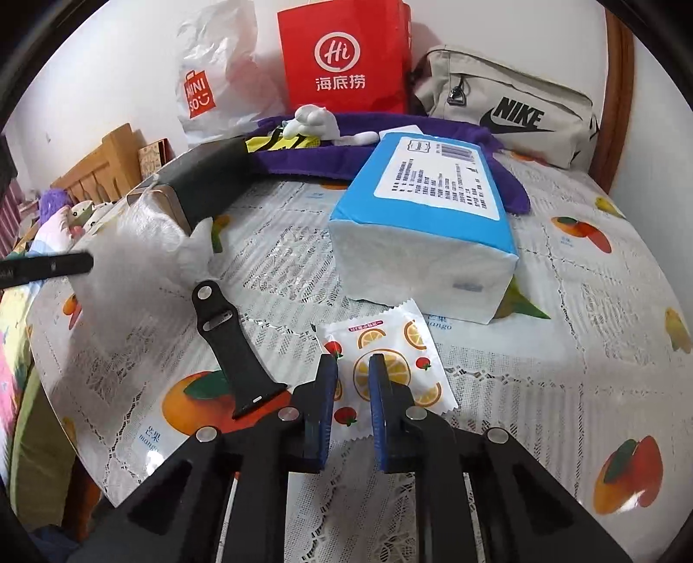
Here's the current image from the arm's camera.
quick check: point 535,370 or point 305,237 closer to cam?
point 535,370
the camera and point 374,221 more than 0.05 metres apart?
yes
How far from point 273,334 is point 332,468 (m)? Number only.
0.079
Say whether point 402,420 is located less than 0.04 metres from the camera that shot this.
no
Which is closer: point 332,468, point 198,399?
point 332,468
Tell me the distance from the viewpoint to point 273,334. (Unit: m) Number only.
0.144
